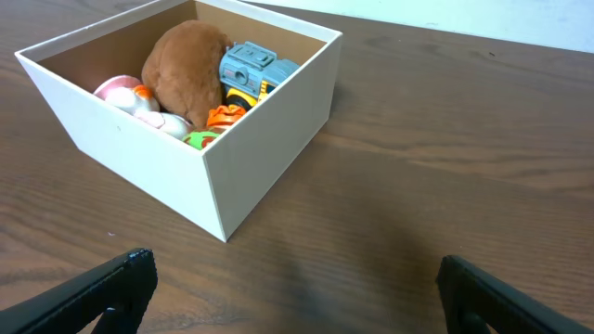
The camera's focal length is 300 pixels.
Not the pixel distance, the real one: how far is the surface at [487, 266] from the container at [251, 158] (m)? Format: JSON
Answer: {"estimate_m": 0.205}
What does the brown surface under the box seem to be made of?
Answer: Wood, or a wood-look material
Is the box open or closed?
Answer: The box is open at the top.
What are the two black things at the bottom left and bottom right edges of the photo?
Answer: The gripper's fingers
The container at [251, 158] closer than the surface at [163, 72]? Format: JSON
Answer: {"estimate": true}
